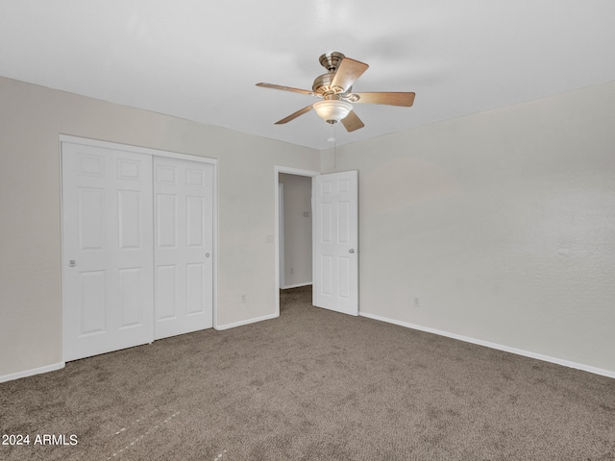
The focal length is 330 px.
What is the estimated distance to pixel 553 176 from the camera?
10.2ft

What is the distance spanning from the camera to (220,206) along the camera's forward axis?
13.4 ft

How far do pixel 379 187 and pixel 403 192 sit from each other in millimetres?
373

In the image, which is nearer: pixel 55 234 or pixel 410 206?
pixel 55 234

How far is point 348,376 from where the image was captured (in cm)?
283

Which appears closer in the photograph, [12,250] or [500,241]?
[12,250]

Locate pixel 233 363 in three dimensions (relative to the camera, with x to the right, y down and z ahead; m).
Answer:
(-0.69, 1.23, 3.09)

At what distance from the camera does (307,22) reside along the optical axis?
198 centimetres

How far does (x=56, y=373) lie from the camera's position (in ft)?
9.43

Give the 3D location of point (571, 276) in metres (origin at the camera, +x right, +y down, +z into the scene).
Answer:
(2.37, 0.41, 3.01)

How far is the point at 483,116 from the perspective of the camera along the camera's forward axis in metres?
3.53

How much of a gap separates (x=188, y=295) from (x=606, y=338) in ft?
13.4

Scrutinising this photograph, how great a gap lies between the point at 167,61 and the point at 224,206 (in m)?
1.91

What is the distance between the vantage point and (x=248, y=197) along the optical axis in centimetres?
435

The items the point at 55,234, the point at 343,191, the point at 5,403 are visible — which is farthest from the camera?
the point at 343,191

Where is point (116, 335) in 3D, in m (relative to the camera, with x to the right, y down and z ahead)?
(-1.92, 1.06, 3.37)

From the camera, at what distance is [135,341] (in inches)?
138

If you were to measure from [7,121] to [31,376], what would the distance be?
2120mm

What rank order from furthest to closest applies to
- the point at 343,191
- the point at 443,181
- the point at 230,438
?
the point at 343,191, the point at 443,181, the point at 230,438

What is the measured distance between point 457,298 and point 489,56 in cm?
245

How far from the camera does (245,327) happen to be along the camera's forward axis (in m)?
4.15

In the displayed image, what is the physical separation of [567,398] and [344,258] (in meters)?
2.86

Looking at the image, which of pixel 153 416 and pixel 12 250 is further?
pixel 12 250
